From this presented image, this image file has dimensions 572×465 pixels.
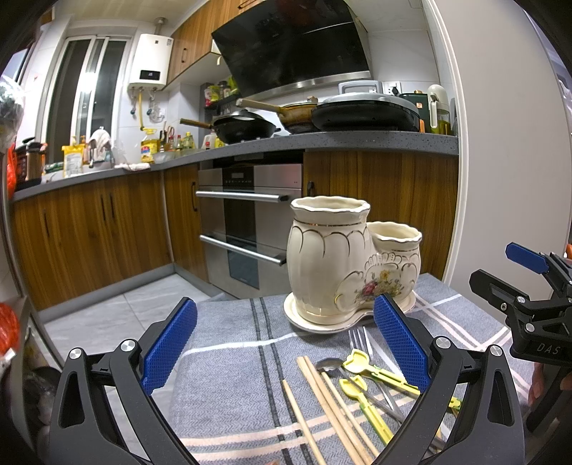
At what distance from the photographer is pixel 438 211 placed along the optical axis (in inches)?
16.73

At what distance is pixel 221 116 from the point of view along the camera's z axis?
1.000m

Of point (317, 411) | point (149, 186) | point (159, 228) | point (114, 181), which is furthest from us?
point (159, 228)

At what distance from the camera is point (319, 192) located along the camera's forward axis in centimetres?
61.5

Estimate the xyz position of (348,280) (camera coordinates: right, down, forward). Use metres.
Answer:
(0.061, 0.043, 0.207)

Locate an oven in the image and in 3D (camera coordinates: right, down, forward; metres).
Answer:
(250,222), at (-0.135, -0.053, 0.818)

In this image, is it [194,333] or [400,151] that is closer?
[194,333]

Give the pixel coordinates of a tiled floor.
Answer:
(118, 315)

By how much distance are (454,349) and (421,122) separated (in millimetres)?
820

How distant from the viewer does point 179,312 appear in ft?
0.297

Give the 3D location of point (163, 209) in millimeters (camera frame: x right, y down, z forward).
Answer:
(-811, -177, 1290)

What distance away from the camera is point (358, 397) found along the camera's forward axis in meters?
0.150

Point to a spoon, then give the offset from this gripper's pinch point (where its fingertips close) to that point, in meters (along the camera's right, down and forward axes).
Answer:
(329, 364), offset (0.044, 0.096, 0.064)

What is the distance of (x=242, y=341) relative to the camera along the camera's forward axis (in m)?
0.231

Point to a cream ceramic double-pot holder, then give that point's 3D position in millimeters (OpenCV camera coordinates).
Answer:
[336,264], at (47, 27, 202)

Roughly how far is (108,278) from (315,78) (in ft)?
5.556

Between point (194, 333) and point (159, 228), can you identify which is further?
point (159, 228)

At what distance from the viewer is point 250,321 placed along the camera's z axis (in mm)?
265

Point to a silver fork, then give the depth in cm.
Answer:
(360,342), 22.8 cm

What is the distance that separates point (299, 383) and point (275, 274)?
0.629 meters

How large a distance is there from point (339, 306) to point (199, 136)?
189.6 cm

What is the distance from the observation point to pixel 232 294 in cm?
102.7
